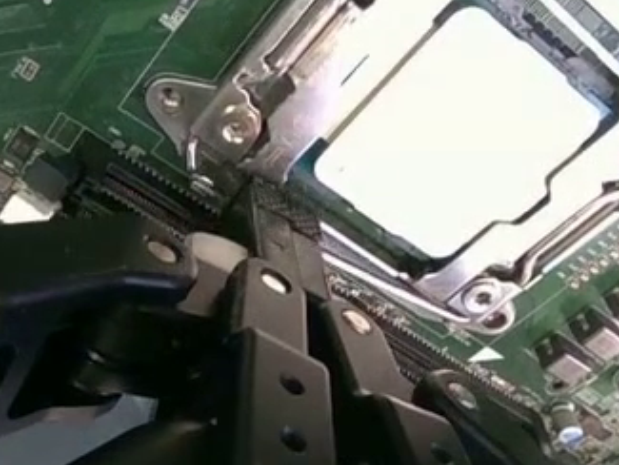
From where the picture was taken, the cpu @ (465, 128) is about 15 cm away.
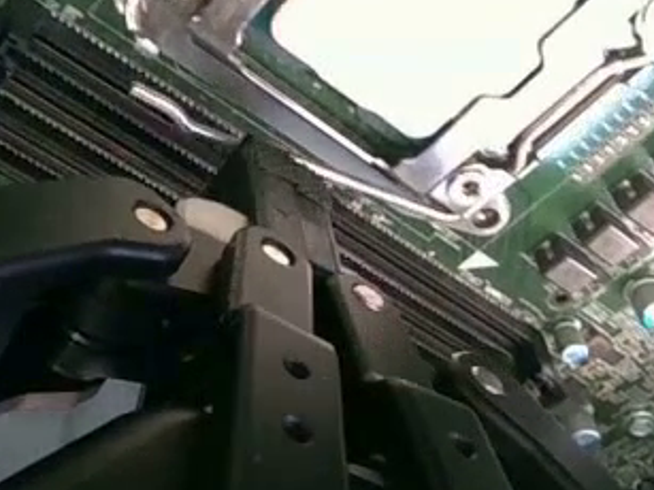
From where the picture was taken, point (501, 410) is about 12 cm away.
